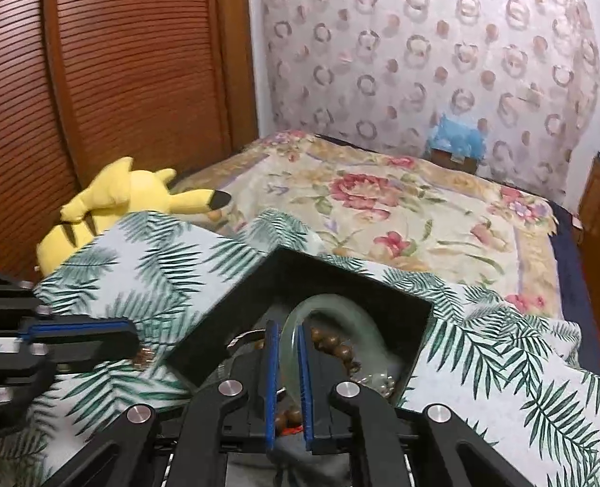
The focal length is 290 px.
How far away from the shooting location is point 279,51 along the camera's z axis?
1.827 m

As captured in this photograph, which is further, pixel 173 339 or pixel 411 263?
pixel 411 263

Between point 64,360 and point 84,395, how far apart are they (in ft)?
0.492

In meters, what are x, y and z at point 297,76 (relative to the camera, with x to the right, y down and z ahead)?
(-0.008, -1.216, 1.899)

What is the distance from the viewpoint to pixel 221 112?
3.961 ft

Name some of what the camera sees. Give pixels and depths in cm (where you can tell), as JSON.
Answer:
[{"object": "pale green translucent jade bangle", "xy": [339, 319]}, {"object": "open black square box", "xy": [384, 309], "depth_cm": 19.7}]

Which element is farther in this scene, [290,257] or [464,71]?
[464,71]

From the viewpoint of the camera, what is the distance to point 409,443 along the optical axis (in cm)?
6.3

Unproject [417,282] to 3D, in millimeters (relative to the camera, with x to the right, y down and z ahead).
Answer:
(269, 86, 633)

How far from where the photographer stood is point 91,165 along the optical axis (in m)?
0.750

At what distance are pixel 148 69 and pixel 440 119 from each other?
5.408ft

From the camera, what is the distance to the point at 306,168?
1.177 metres

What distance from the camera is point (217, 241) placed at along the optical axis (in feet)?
1.086

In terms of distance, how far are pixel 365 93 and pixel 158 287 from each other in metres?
1.901

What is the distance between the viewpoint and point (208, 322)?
0.180m

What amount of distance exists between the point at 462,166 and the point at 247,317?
1672mm

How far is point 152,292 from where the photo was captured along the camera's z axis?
270mm
